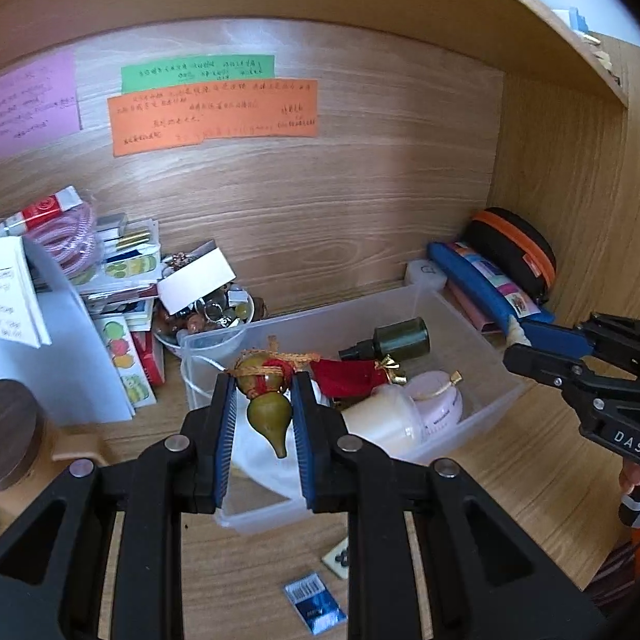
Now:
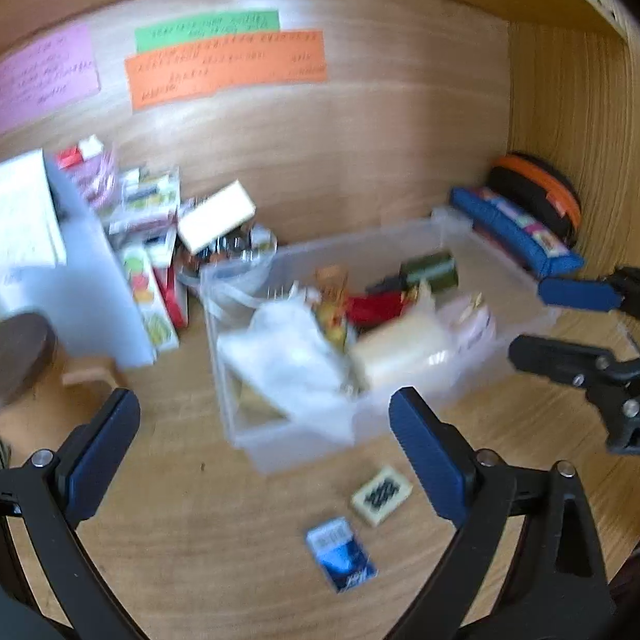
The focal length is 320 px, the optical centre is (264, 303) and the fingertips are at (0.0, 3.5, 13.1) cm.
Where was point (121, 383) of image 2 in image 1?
[107, 457]
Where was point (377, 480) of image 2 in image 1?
[345, 542]
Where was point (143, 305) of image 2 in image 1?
[122, 368]
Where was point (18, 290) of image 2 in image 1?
out of view
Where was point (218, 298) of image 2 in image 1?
[196, 367]
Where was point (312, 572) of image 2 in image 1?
[291, 617]
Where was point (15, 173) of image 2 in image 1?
out of view
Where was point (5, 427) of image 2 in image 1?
out of view
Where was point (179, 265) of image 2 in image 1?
[157, 324]
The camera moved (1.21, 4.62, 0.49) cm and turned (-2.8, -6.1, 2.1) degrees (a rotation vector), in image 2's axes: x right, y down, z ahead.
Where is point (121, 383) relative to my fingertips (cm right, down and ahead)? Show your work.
In image 1: (107, 457)
Lens distortion: too large to triangulate
Estimated depth ~ 18.5 cm
Right of the camera ~ -9.1 cm
Down from the camera ~ 5.1 cm
Offset = (right, down, depth) - fingertips = (-9.1, 5.1, 18.5) - (0.0, 3.5, 13.1) = (-9.1, 1.6, 5.4) cm
Between the fingers? no
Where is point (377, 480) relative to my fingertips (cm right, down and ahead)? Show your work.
In image 1: (345, 542)
Lens distortion: too large to triangulate
Estimated depth ~ 16.9 cm
Right of the camera ~ 7.1 cm
Down from the camera ~ 11.1 cm
Offset = (right, down, depth) - fingertips = (7.1, 11.1, 16.9) - (0.0, 3.5, 13.1) = (7.1, 7.6, 3.8) cm
Between the fingers? no
